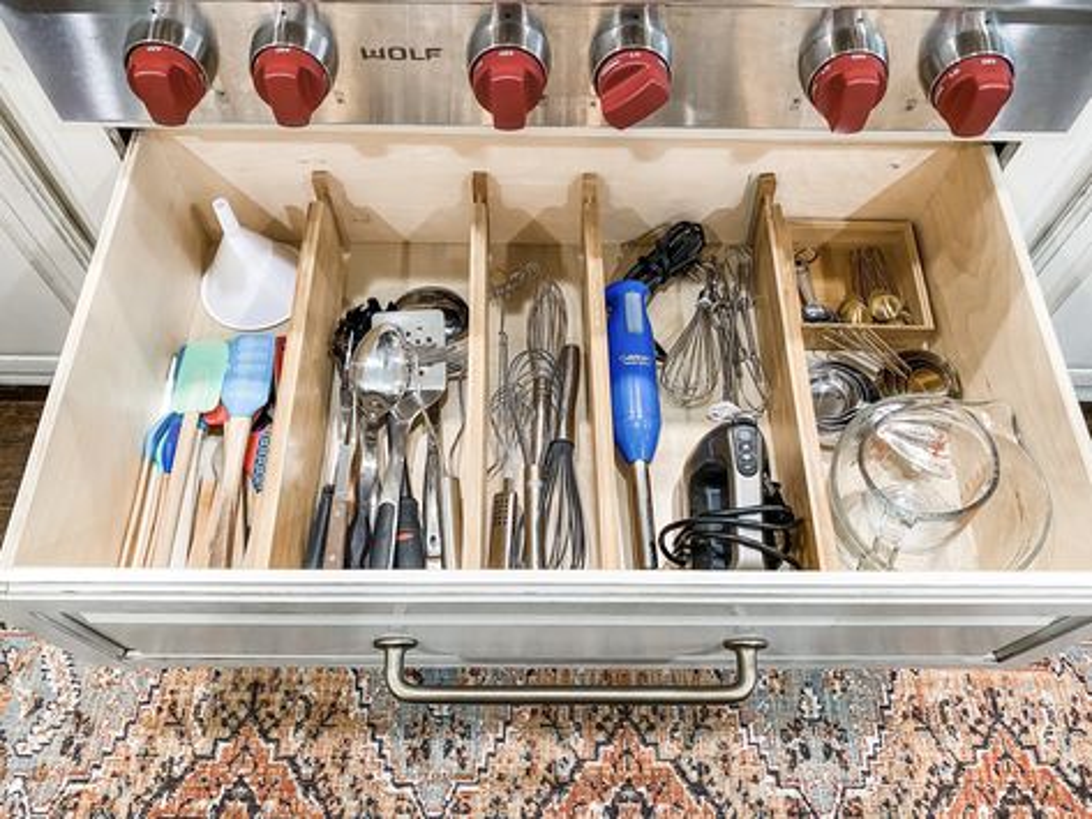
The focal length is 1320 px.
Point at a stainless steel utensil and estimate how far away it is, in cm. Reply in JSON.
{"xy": [402, 423], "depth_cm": 143.7}
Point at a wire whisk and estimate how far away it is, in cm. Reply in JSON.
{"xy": [693, 356], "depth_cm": 152.1}
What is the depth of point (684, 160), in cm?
140.9
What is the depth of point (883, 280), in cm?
153.5
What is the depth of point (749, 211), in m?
1.492
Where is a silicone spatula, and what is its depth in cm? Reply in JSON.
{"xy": [236, 432], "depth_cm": 142.4}
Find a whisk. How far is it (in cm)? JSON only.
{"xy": [564, 476], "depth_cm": 141.9}
